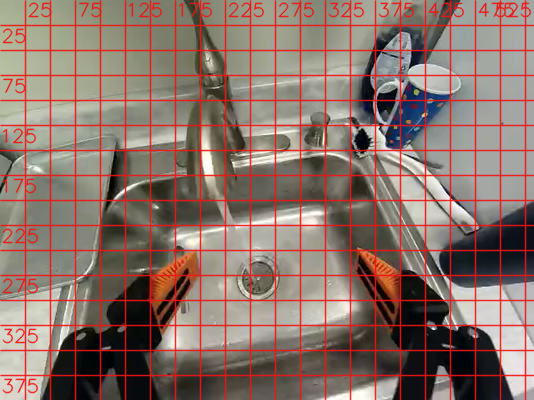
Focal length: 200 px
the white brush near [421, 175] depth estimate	39.4 cm
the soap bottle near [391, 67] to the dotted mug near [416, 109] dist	9.7 cm
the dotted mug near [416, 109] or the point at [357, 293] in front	The dotted mug near [416, 109]
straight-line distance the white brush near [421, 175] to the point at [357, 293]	30.2 cm
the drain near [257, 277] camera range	54.1 cm
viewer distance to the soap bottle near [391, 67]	37.4 cm
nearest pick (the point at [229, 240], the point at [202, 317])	The point at [202, 317]
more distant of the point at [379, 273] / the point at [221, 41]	The point at [221, 41]
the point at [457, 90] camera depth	32.3 cm
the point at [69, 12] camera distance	27.6 cm
